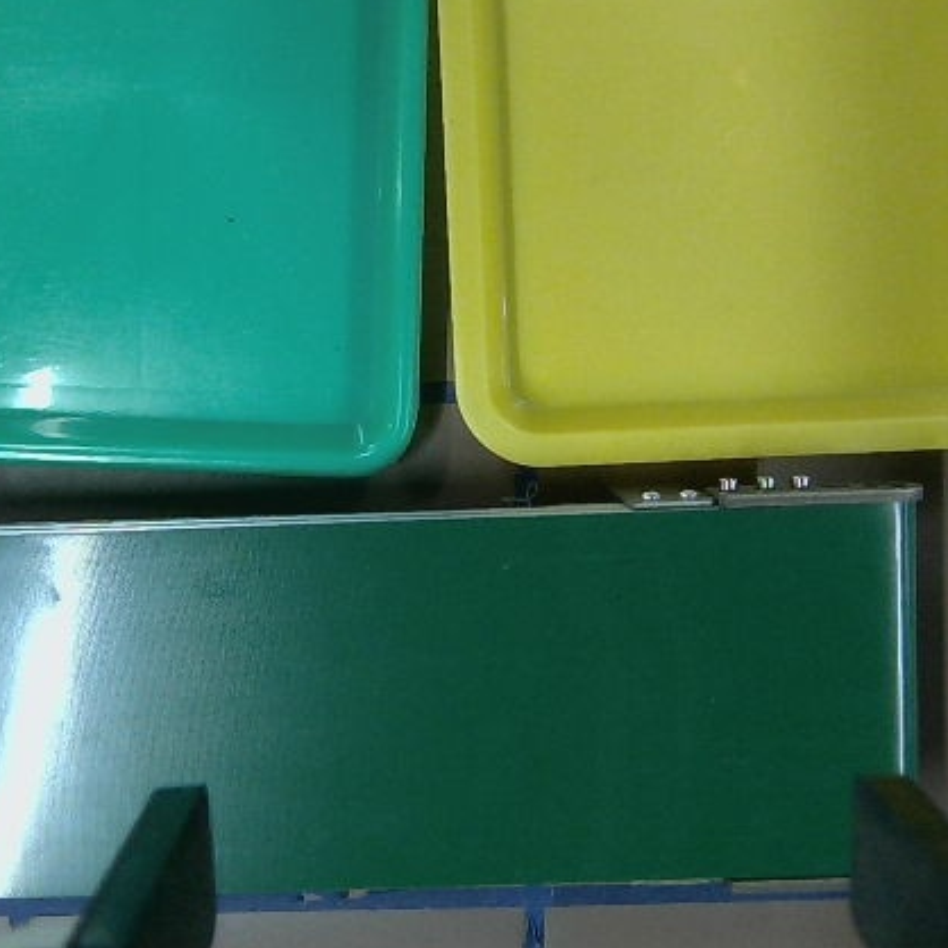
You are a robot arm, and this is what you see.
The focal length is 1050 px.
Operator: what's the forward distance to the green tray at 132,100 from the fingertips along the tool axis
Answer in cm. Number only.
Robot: 32.6
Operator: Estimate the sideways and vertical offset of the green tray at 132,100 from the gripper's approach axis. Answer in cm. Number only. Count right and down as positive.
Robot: (-15.4, -17.3)
